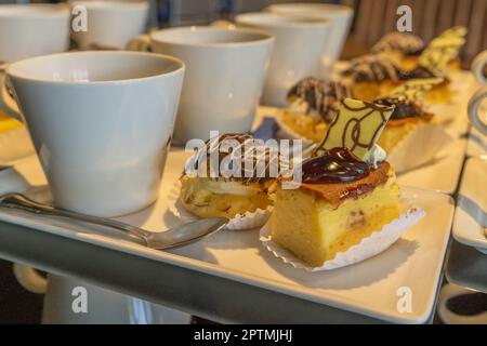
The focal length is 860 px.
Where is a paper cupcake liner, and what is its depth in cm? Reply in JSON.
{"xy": [353, 251], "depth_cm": 38.7}
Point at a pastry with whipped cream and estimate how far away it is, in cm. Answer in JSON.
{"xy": [340, 189], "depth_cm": 38.8}
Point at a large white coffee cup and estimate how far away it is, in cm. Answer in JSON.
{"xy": [100, 123], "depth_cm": 40.6}
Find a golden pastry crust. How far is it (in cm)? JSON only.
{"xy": [223, 201], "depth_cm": 42.6}
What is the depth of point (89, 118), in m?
0.40
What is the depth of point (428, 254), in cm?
39.4
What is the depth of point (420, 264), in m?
0.39
